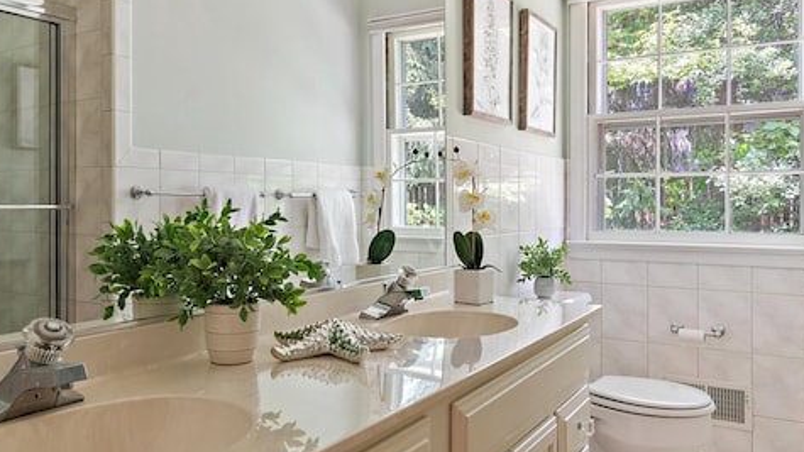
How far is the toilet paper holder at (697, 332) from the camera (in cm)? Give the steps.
Endpoints: (669, 331), (726, 334)
True size ≈ 25.6 cm
Size in the image = √((726 - 669)² + (334 - 331)²) = 57 px
Focal length ≈ 680 px
Distance = focal length · true size / size in the image = 680 · 25.6 / 57 = 305.4 cm
